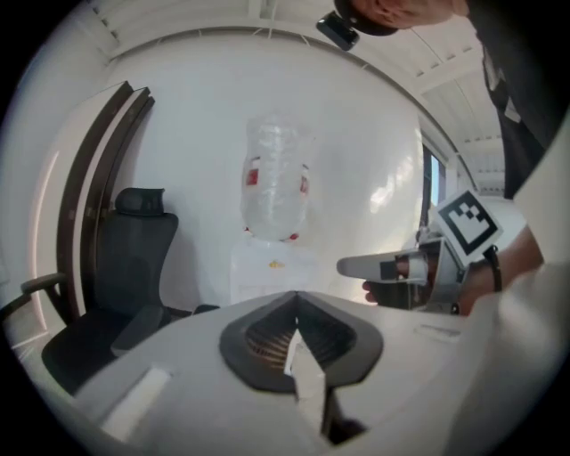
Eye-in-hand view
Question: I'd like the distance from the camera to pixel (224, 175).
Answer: 750 mm

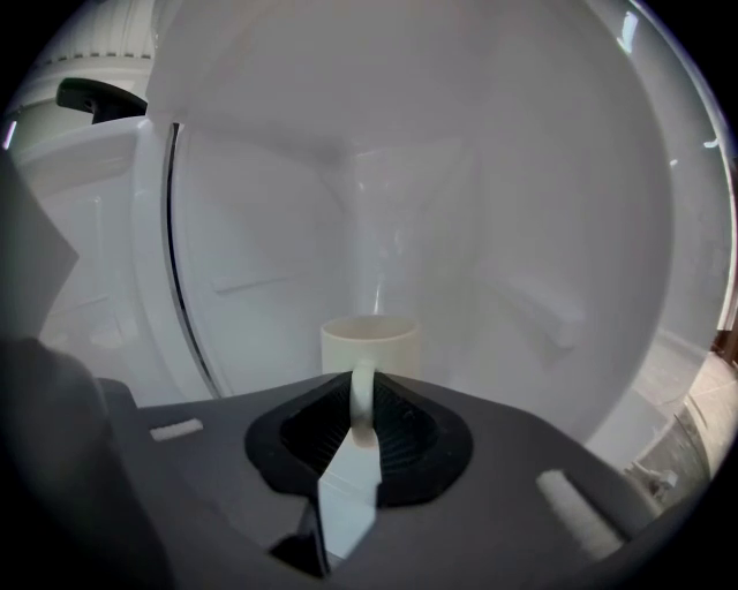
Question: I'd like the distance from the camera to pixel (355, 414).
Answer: 98 mm

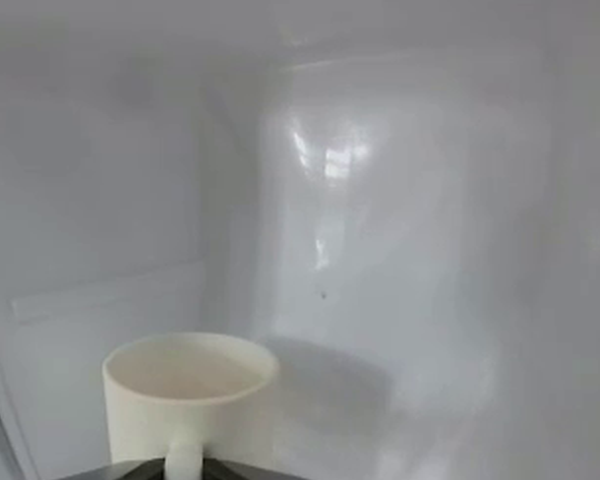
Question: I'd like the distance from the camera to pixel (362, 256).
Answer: 249 mm

